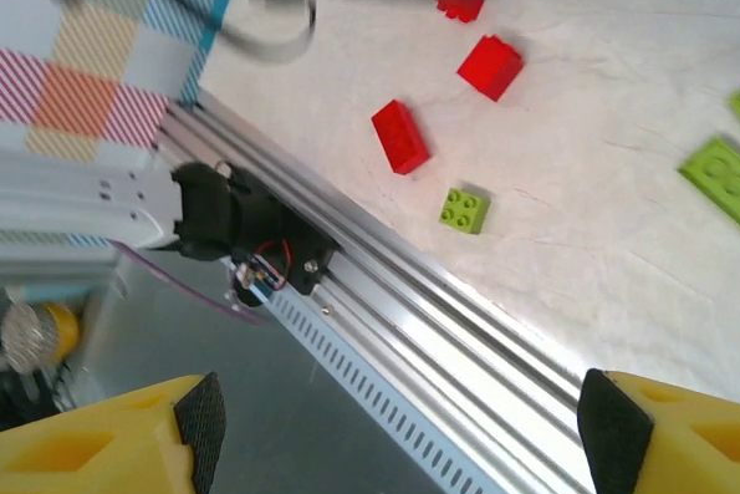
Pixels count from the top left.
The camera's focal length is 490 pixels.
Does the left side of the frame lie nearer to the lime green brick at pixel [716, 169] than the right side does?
no
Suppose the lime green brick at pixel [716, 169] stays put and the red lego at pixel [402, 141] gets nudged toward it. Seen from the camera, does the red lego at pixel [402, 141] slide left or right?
right
